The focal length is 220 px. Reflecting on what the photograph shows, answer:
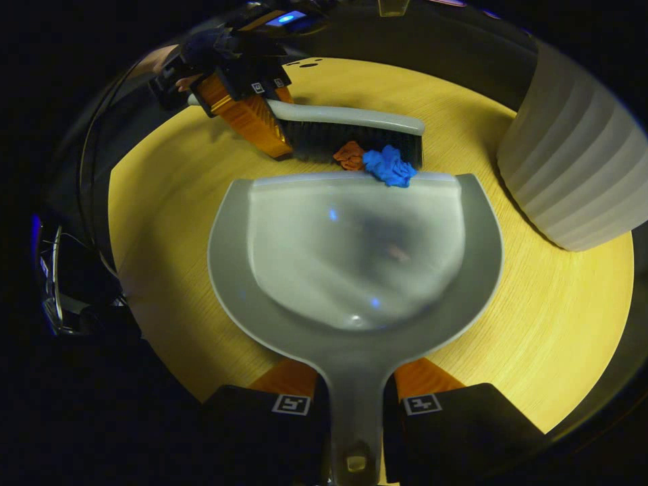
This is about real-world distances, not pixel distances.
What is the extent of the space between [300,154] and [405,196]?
11.5 cm

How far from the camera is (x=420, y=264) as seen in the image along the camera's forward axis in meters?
0.15

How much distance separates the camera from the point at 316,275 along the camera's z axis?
6.47 inches

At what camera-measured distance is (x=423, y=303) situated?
0.14 meters

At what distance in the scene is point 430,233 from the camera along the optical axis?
0.521ft

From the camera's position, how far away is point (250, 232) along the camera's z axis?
183mm

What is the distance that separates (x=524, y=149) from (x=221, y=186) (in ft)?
1.10

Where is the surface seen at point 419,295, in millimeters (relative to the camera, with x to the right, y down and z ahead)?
(70, 44, 145)

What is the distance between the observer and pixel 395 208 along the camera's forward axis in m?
0.17

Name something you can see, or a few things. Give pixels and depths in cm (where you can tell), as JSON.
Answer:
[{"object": "orange scrap", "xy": [349, 155]}, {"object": "dustpan", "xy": [354, 270], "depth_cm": 16.1}, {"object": "desktop", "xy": [563, 324]}, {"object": "blue scrap", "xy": [389, 166]}, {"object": "ribbed white garbage bin", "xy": [579, 175]}]

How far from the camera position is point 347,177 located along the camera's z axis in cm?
17.7

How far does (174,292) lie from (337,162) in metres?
0.23

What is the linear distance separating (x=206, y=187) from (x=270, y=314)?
0.641ft

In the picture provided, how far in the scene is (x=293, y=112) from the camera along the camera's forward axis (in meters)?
0.15

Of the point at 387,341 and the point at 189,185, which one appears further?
the point at 189,185

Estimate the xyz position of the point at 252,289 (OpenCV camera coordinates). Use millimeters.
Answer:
(-57, 40, 157)

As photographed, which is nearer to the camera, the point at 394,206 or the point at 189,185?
the point at 394,206
